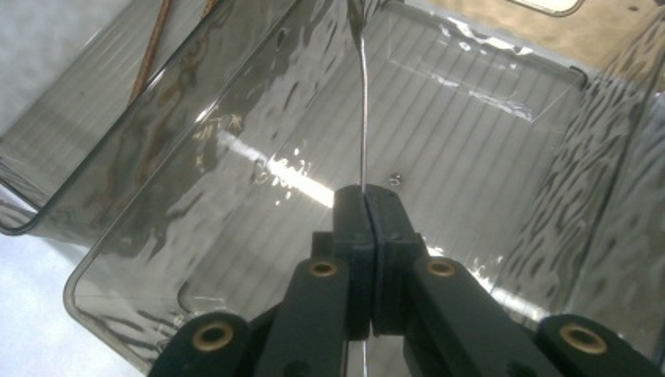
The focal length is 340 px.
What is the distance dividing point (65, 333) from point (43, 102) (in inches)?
6.53

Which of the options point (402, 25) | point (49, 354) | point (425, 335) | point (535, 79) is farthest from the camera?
point (402, 25)

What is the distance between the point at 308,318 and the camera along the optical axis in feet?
0.185

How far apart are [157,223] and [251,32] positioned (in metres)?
0.115

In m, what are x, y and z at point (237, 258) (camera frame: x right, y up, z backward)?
(-0.055, -0.041, -0.199)

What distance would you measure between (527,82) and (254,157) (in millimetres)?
182

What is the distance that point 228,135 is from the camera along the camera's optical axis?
0.166m

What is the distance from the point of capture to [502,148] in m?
0.209

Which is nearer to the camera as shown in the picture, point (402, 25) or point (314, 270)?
point (314, 270)

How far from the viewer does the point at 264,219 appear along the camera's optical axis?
20.5 cm

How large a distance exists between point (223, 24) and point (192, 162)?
7.3cm

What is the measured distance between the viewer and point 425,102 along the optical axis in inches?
8.74

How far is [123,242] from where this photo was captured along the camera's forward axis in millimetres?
137

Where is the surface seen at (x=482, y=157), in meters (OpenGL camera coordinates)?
(0.092, 0.019, -0.207)

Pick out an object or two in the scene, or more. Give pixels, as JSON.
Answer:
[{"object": "spoon", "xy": [364, 102]}]

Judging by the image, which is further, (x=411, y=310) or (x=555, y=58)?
(x=555, y=58)

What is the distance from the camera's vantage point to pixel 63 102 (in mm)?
247

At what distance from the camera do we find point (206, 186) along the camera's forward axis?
171 mm
